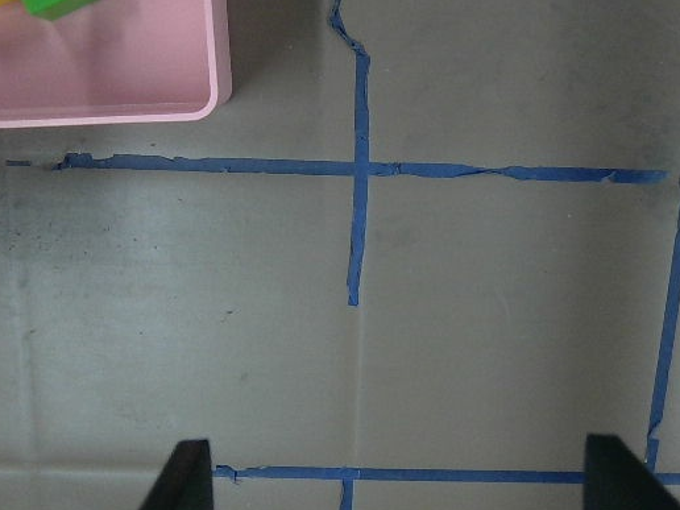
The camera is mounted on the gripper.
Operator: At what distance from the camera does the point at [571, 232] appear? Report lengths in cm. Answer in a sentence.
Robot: The point at [571, 232] sits 44.6 cm from the camera.
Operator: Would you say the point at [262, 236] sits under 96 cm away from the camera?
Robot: yes
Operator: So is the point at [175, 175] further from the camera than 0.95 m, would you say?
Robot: no
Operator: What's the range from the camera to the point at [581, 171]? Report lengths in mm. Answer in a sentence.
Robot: The distance from the camera to the point at [581, 171] is 436 mm.
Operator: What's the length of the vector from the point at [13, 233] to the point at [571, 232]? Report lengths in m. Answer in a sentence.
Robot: Going straight from the point at [13, 233] to the point at [571, 232] covers 0.405 m.
